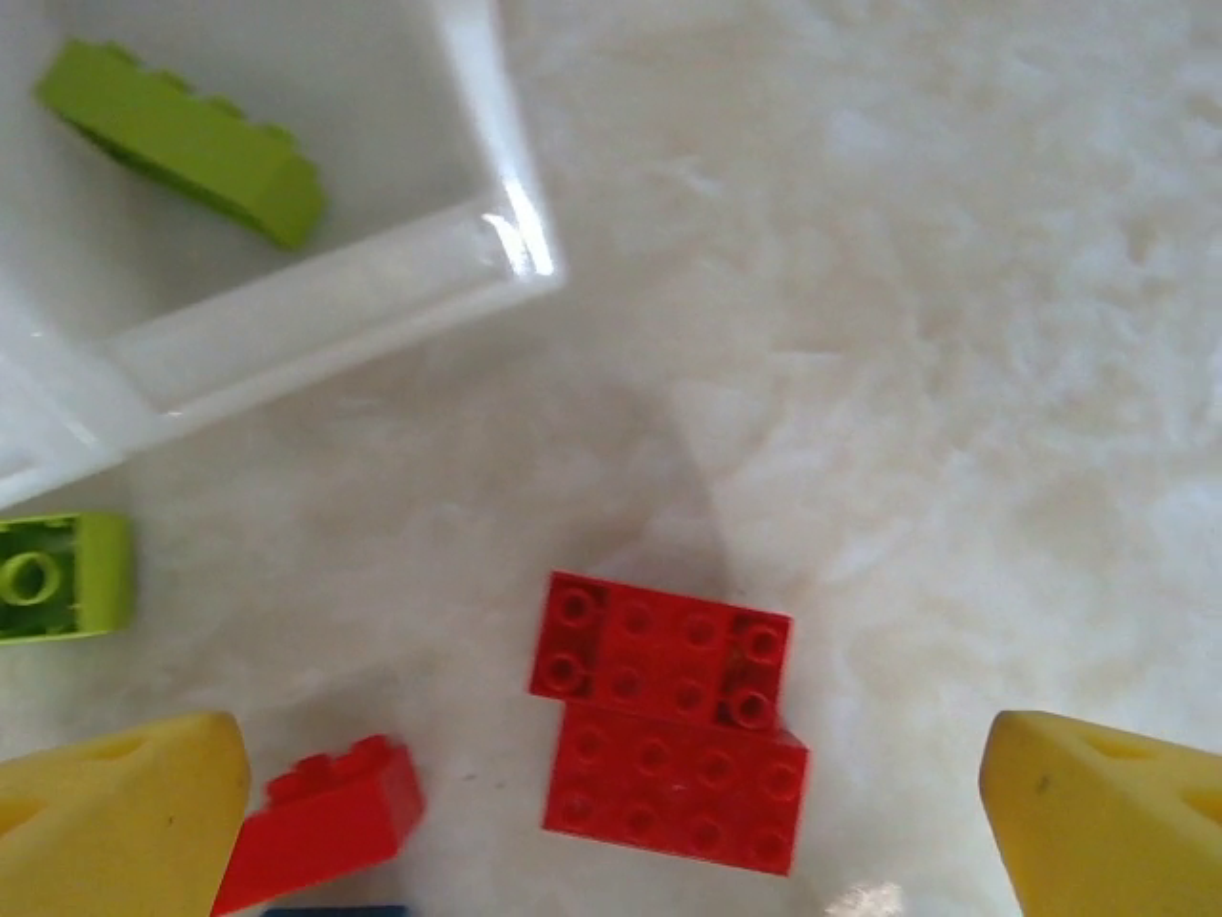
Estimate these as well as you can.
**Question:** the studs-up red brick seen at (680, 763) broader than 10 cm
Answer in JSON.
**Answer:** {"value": false}

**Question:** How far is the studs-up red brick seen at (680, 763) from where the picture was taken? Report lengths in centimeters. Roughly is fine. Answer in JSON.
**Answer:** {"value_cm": 19}

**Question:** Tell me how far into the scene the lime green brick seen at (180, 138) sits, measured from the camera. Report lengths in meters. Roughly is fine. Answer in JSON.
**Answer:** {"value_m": 0.19}

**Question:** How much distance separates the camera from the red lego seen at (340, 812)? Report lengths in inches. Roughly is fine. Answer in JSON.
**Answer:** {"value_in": 7}

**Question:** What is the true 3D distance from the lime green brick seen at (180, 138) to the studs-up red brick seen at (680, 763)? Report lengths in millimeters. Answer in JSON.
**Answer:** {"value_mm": 200}

